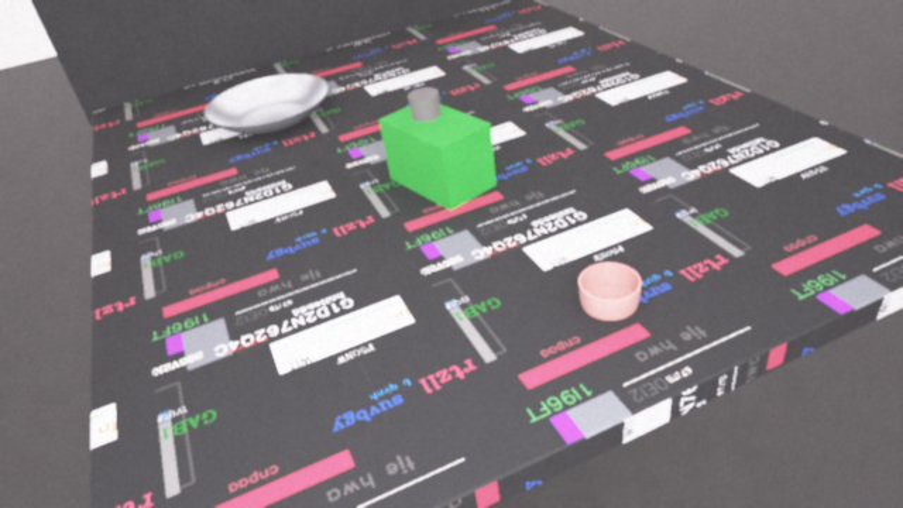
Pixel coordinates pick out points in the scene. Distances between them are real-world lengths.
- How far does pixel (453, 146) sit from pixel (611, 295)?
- about 23.2cm
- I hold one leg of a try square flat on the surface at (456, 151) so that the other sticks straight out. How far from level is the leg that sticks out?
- about 0°
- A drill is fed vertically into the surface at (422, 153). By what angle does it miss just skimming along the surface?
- about 0°
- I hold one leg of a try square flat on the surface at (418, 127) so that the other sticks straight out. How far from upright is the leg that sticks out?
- about 4°
